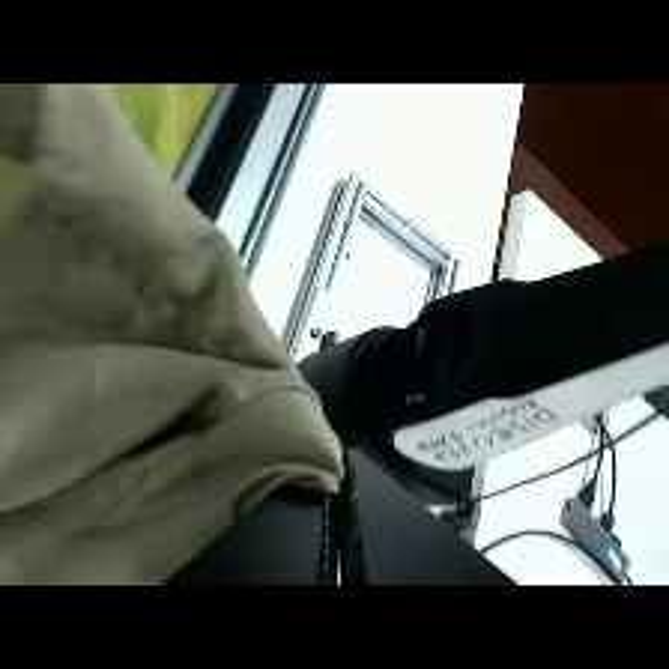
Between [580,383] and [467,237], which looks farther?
[467,237]

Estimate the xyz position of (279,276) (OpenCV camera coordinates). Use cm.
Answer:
(-3.2, -5.8, 56.4)

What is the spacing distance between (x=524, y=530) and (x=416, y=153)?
1.269 ft

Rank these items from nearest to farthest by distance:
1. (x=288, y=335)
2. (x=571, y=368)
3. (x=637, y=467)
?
(x=571, y=368) → (x=288, y=335) → (x=637, y=467)

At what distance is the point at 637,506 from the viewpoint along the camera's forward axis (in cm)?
81.1

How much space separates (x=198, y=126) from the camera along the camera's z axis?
559 millimetres

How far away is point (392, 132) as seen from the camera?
2.348 ft

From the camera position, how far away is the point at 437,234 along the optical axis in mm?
718

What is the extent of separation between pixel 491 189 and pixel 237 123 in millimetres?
345

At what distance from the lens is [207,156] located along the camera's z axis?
1.814 ft

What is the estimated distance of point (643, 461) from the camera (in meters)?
0.849

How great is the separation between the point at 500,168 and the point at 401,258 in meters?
0.244

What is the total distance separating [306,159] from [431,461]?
298 mm

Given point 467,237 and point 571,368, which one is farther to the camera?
point 467,237

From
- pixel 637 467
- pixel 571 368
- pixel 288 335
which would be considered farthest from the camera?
pixel 637 467

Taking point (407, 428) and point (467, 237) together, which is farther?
point (467, 237)

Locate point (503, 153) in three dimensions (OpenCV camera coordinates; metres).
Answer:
(0.217, -0.233, 0.847)

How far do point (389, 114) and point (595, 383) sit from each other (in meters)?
0.440

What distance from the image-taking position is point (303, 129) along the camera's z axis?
62.7cm

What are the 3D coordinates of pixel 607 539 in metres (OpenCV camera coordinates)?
(0.300, 0.197, 0.745)

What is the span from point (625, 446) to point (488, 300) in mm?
520

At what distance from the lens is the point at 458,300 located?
0.419 meters

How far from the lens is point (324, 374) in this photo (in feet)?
1.639
